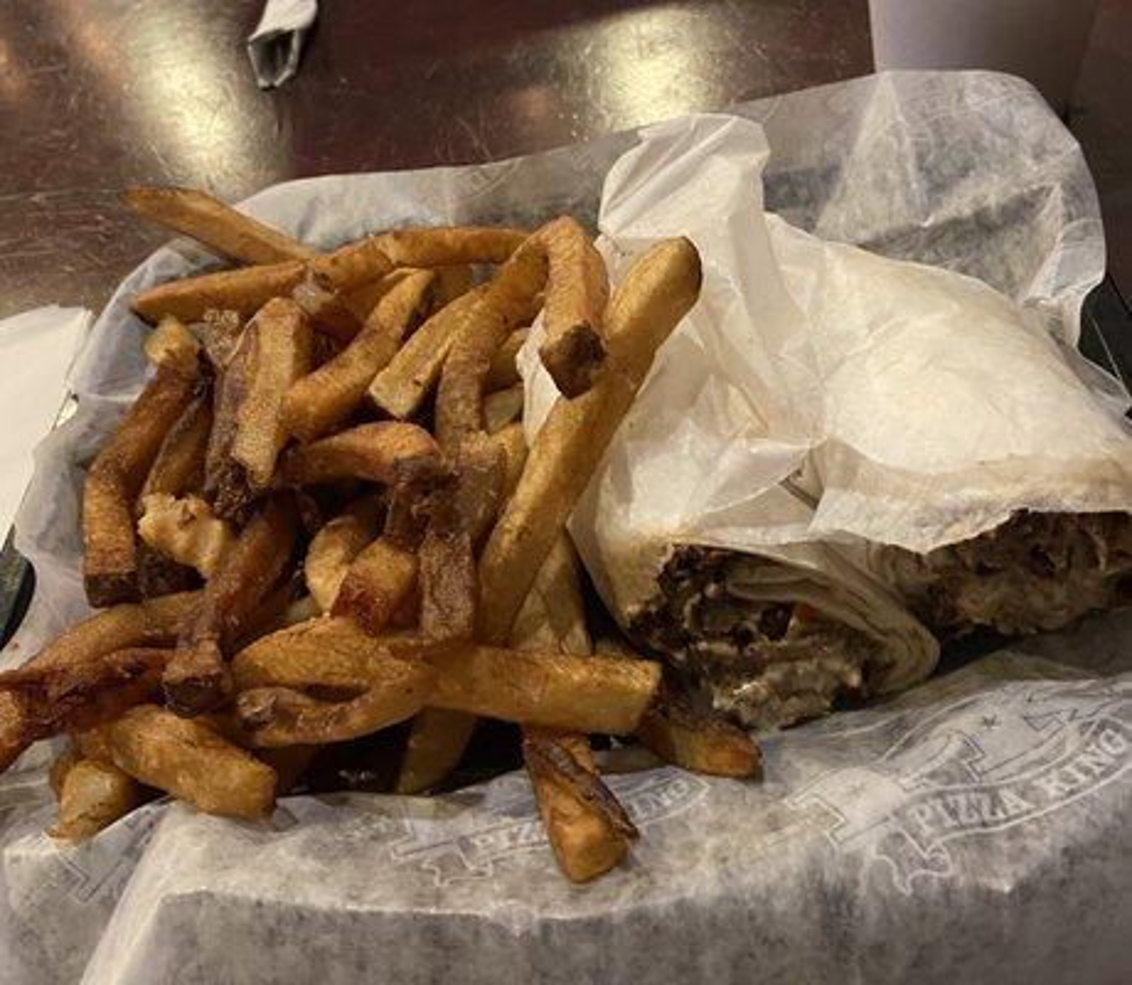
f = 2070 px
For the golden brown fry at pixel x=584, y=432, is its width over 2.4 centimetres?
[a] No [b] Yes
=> [a] No
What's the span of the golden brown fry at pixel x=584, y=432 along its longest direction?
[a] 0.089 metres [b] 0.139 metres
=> [a] 0.089 metres
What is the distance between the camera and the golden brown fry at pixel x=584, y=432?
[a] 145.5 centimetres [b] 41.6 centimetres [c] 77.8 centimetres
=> [b] 41.6 centimetres
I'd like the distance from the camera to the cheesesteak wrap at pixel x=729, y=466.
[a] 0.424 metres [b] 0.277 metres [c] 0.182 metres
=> [a] 0.424 metres
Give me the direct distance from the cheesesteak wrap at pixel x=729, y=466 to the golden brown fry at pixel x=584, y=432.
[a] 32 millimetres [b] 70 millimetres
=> [a] 32 millimetres
